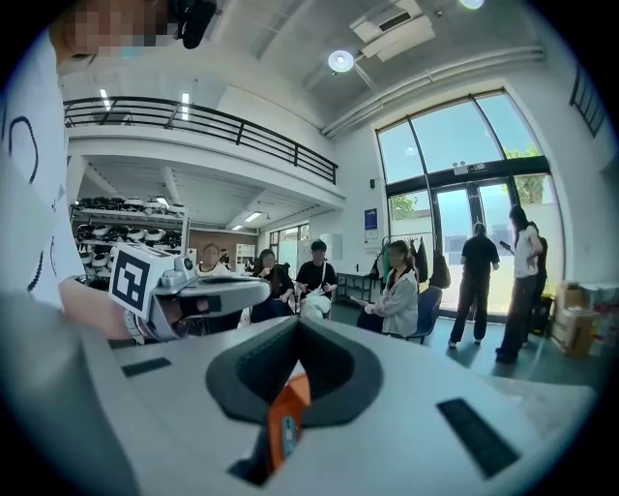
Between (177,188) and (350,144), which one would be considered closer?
(177,188)

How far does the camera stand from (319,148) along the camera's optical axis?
3486 millimetres

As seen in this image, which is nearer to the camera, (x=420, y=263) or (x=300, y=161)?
(x=420, y=263)

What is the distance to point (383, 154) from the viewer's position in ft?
9.643

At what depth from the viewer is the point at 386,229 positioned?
9.067ft

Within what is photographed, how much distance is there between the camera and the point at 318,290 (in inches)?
65.20

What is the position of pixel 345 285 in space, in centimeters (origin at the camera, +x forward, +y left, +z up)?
(317.8, -96.5, -86.5)

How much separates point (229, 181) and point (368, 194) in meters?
2.990

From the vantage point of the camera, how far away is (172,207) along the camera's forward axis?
1.567 m

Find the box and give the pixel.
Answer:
(286,412)

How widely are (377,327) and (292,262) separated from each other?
4249 millimetres

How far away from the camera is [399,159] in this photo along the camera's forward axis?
264.1 centimetres

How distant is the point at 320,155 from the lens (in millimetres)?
3297

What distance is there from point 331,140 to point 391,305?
4.618m

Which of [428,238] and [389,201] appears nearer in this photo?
[428,238]

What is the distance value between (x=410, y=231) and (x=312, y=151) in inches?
110.72

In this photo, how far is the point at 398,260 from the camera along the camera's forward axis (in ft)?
3.792

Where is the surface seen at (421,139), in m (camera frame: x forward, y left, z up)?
(2.199, -2.534, 2.301)
